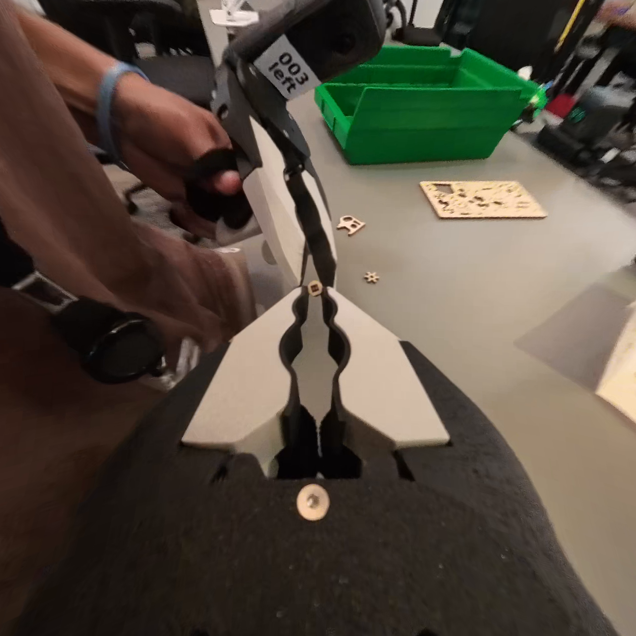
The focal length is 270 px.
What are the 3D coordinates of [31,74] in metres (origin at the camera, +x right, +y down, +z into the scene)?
(-0.126, -0.107, 0.117)

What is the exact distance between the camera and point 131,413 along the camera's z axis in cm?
15.3

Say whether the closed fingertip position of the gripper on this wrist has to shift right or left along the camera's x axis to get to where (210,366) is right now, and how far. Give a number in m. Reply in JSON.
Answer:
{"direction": "left", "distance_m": 0.033}

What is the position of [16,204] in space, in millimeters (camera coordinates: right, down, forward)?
(-127, -48, 112)

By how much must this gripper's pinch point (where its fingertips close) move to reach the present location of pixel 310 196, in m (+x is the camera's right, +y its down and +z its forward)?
(-0.005, -0.072, 0.038)

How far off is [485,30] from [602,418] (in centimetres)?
216.1

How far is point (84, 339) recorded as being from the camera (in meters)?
0.105

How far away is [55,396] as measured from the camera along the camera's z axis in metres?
0.121

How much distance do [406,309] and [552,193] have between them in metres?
0.377

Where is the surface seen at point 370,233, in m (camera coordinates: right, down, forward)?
(0.067, -0.109, 0.341)

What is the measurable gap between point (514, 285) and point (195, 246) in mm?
358

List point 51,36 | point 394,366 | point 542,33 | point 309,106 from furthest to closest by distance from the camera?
point 542,33, point 309,106, point 51,36, point 394,366

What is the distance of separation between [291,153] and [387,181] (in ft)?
0.890

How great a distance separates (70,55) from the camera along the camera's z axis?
16.6 centimetres

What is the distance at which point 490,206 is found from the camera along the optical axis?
1.272 feet

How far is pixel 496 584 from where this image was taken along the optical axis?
0.132 ft

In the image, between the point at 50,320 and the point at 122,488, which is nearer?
the point at 122,488

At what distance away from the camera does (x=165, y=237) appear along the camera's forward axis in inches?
9.67

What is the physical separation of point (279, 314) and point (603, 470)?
276 mm

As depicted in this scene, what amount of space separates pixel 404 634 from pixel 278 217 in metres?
0.148

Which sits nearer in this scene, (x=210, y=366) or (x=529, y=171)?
(x=210, y=366)

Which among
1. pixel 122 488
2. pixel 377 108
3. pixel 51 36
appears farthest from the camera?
pixel 377 108

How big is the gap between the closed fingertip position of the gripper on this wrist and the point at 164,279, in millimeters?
133

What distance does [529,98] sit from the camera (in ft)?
1.312

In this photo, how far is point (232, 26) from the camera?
2.671 feet

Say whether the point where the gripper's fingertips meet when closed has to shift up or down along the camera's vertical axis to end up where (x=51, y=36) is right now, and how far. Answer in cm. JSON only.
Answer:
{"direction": "up", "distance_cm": 15.5}

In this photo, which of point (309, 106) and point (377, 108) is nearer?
point (377, 108)
